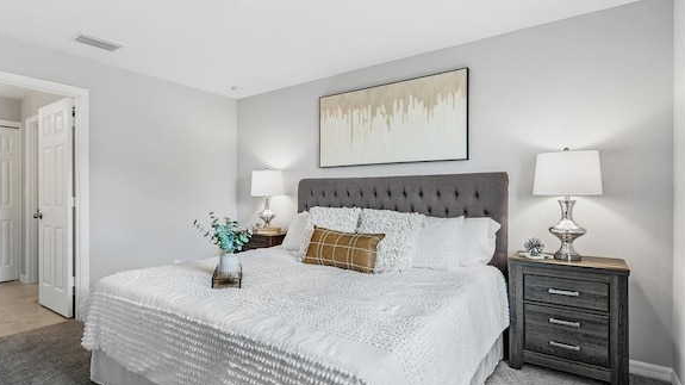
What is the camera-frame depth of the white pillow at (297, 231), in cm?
353.9
